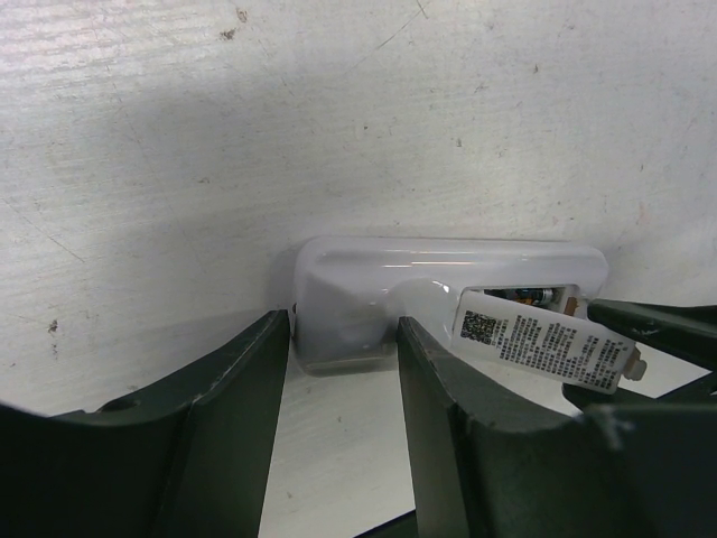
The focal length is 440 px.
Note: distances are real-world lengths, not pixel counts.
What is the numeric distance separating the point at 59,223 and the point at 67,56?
0.141 ft

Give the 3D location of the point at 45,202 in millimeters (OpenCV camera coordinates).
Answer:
(-83, -19, 117)

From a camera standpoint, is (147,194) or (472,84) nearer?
(147,194)

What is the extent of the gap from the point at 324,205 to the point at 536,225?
94 millimetres

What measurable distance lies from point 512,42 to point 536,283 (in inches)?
3.37

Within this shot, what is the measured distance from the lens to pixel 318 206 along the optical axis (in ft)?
0.478

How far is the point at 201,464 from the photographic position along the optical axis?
0.072 metres

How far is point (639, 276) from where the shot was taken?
0.221 m

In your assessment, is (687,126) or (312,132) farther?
(687,126)

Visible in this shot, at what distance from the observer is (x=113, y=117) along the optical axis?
11.6cm

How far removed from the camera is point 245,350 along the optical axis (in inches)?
4.24

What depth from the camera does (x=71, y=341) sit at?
0.429 feet

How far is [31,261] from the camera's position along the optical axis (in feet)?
0.394

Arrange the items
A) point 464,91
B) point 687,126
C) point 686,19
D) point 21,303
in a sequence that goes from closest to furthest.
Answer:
point 21,303 → point 464,91 → point 686,19 → point 687,126

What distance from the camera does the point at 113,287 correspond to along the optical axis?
13.0 cm

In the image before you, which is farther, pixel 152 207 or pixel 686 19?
pixel 686 19

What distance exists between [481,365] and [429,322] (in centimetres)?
6.2

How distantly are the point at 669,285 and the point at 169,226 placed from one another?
247 millimetres

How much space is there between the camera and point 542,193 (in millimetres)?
179

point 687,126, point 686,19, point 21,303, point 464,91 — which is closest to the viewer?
point 21,303

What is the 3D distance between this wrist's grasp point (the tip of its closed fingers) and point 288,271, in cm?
2.5

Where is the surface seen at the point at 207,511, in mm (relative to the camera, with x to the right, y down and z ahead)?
(-26, 41, 76)

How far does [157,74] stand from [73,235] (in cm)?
5.0

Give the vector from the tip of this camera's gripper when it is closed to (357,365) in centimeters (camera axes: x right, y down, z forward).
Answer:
(0.6, 1.4, 0.1)

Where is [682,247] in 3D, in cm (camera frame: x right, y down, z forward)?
(17.0, -1.4, 22.7)

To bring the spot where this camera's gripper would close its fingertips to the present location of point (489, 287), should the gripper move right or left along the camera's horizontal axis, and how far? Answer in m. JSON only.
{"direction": "right", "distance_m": 0.052}

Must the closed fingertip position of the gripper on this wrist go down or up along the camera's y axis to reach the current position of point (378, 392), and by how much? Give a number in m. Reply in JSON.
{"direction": "down", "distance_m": 0.032}
